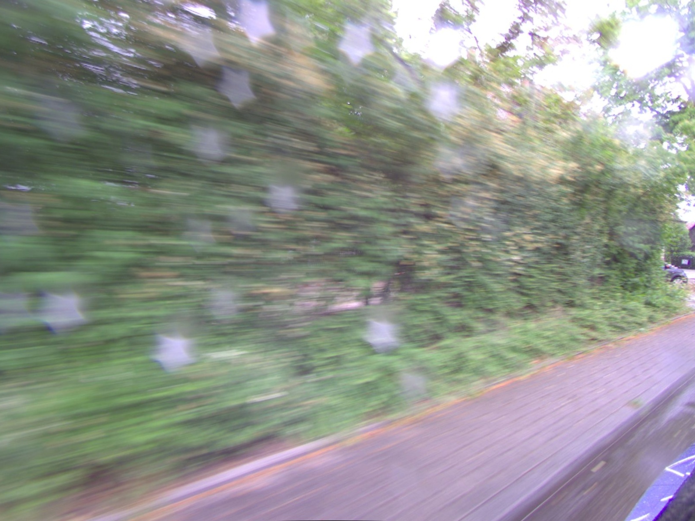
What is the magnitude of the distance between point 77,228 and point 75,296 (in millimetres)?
383

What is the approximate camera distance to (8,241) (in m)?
2.25

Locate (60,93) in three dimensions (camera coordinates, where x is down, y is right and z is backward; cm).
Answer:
(-93, -167, -244)

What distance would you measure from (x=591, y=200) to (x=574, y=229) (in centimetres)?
54

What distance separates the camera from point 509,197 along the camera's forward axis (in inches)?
236

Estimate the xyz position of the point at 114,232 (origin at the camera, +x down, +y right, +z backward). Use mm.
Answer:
(-170, -1447, -2622)

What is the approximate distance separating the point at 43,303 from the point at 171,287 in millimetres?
713

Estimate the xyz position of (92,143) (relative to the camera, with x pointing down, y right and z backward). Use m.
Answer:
(-0.66, -1.50, -2.48)

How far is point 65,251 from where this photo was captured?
248 cm

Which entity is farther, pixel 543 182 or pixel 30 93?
pixel 543 182

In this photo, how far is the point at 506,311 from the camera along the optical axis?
6622mm

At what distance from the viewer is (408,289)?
5.01m

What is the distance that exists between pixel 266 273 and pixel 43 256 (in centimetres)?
151

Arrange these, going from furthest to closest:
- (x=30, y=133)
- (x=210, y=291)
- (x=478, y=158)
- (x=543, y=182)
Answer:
(x=543, y=182) → (x=478, y=158) → (x=210, y=291) → (x=30, y=133)

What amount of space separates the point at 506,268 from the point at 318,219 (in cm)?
327

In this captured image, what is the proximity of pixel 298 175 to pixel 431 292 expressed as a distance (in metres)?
2.41

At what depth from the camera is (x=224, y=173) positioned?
308cm

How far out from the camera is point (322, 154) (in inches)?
139

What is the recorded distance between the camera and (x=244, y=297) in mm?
3303

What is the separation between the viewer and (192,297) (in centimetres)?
298

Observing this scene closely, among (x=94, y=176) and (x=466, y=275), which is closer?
(x=94, y=176)

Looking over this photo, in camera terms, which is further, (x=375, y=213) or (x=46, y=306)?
(x=375, y=213)

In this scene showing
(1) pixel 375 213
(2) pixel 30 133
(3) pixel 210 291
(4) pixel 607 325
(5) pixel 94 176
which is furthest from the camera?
(4) pixel 607 325
